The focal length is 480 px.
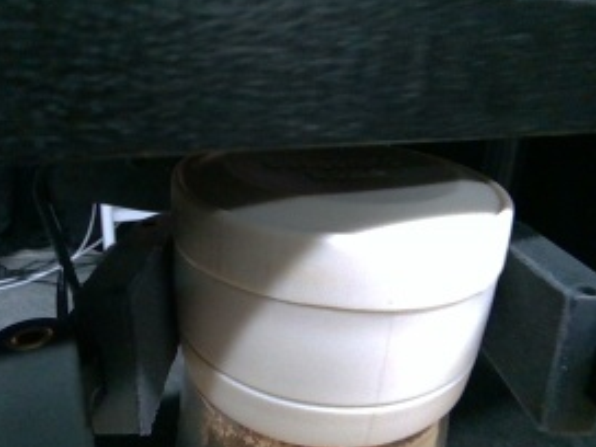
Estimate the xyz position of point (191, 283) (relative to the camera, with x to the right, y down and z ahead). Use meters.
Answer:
(-0.017, 0.010, 0.075)

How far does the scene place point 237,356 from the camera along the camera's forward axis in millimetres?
72

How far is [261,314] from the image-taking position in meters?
0.07

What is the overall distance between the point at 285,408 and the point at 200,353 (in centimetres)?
1.7

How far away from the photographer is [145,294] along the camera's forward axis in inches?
2.98

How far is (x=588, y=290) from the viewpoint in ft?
0.25

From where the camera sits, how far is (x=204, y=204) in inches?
2.69

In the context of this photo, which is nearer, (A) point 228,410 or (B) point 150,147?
(B) point 150,147

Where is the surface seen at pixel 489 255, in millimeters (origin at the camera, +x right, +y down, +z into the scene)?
(29, 5, 73)

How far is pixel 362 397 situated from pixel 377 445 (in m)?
0.01

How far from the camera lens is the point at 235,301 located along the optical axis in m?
0.07

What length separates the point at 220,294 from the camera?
0.07m

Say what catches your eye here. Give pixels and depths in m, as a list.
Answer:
- white lid [338,218]: 0.067 m
- white-lidded jar [338,292]: 0.064 m

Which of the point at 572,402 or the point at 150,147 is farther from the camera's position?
the point at 572,402

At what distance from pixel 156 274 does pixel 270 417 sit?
30 mm

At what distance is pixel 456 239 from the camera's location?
6.8cm
